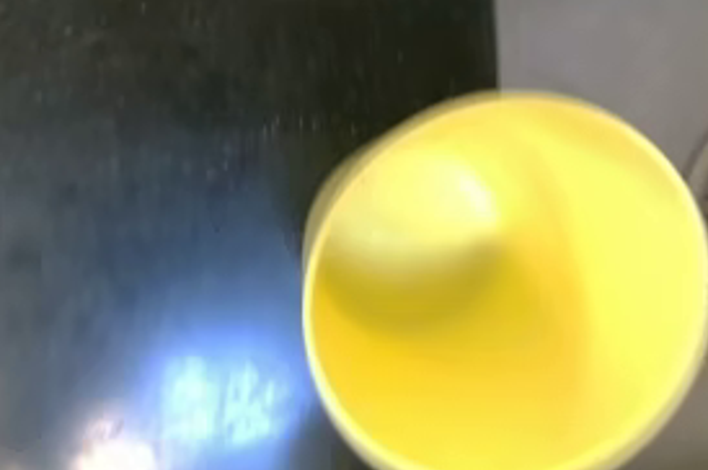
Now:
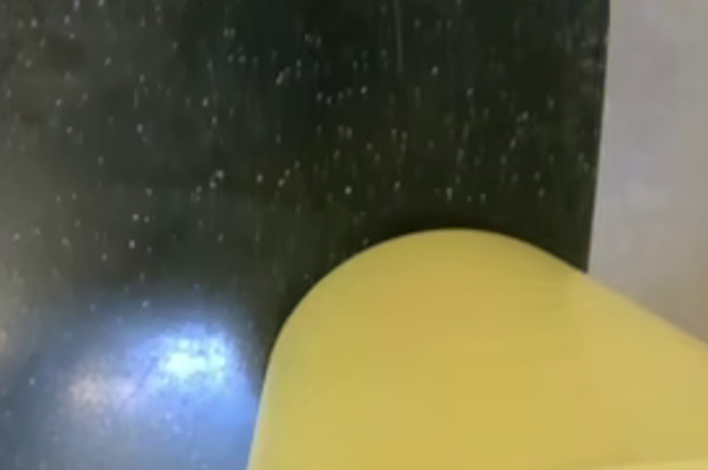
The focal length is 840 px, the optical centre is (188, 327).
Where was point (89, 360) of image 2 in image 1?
[198, 240]
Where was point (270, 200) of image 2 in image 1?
[307, 137]
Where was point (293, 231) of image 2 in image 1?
[321, 156]
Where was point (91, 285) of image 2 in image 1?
[201, 191]
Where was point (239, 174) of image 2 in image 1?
[288, 122]
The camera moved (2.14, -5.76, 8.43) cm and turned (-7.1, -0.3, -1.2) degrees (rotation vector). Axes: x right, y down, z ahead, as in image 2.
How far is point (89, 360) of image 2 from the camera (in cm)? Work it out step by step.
In image 1: (198, 240)
Lens distortion: small
Corrected for the turn = (198, 240) rotated by (7.1, 0.3, 1.2) degrees = (206, 133)
Parallax in y = 133 − 360 = -227 px
Pixels from centre = 133 − 327 = -194 px
Depth = (focal length × move down − pixels from centre × move ahead) ÷ parallax = (840 × (-5.76) − (-194) × 8.43) ÷ (-227) = (-4838.4 − (-1635.42)) ÷ (-227) = -3202.98 ÷ (-227) = 14.1 cm
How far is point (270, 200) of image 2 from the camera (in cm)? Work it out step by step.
In image 1: (307, 137)
Lens distortion: small
Corrected for the turn = (307, 137) rotated by (7.1, 0.3, 1.2) degrees = (321, 26)
Parallax in y = 26 − 200 = -174 px
Pixels from centre = 26 − 327 = -301 px
Depth = (focal length × move down − pixels from centre × move ahead) ÷ parallax = (840 × (-5.76) − (-301) × 8.43) ÷ (-174) = (-4838.4 − (-2537.43)) ÷ (-174) = -2300.97 ÷ (-174) = 13.2 cm
